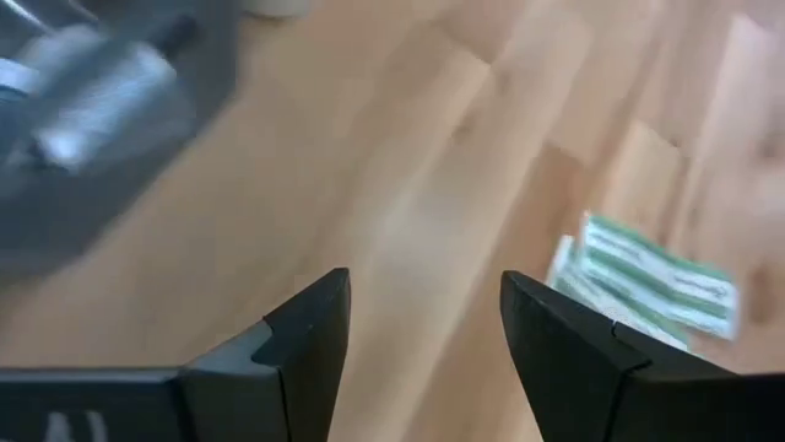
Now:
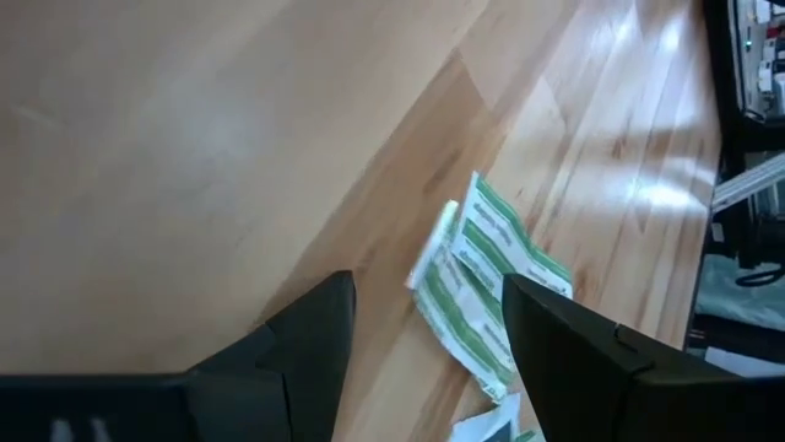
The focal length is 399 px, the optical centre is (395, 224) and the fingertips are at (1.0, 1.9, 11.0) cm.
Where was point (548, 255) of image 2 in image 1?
[697, 262]
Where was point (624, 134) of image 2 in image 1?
[772, 130]
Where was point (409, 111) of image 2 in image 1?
[523, 191]
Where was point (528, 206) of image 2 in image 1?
[653, 224]
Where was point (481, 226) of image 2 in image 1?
[604, 249]
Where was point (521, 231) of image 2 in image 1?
[652, 246]
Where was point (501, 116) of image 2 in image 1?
[600, 166]
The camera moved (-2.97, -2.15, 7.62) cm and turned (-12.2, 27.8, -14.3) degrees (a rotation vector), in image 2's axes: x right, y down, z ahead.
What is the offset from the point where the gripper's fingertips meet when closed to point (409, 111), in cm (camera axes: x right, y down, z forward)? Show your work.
In image 1: (523, 191)
Lens distortion: small
With the camera's turn undone = (523, 191) rotated by (12.2, -27.8, 14.3) degrees = (342, 114)
Parallax in x = 342 - 409 = -67 px
Pixels from centre = 342 - 395 = -53 px
Depth = (focal length * move right - pixels from centre * move ahead) / parallax = (399 * (-2.97) - (-53) * 7.62) / (-67) = (-1185.03 - (-403.86)) / (-67) = -781.17 / (-67) = 11.7 cm
Right of the camera = (x - centre x) * depth / focal length = (409 - 395) * 11.7 / 399 = 0.4 cm
Down from the camera = (y - centre y) * depth / focal length = (111 - 224) * 11.7 / 399 = -3.3 cm
Offset = (right, down, depth) - fingertips = (0.4, -3.3, 11.7) - (1.0, 1.9, 11.0) = (-0.6, -5.2, 0.7) cm
Between the fingers? no
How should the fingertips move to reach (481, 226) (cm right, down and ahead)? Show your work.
In image 1: (604, 249)
Lens distortion: small
With the camera's turn undone = (604, 249) rotated by (12.2, -27.8, 14.3) degrees = (394, 187)
Parallax in x = 394 - 481 = -87 px
Pixels from centre = 394 - 395 = -1 px
Depth = (focal length * move right - pixels from centre * move ahead) / parallax = (399 * (-2.97) - (-1) * 7.62) / (-87) = (-1185.03 - (-7.62)) / (-87) = -1177.41 / (-87) = 13.5 cm
Right of the camera = (x - centre x) * depth / focal length = (481 - 395) * 13.5 / 399 = 2.9 cm
Down from the camera = (y - centre y) * depth / focal length = (226 - 224) * 13.5 / 399 = 0.1 cm
Offset = (right, down, depth) - fingertips = (2.9, 0.1, 13.5) - (1.0, 1.9, 11.0) = (1.9, -1.8, 2.5) cm
Between the fingers? no
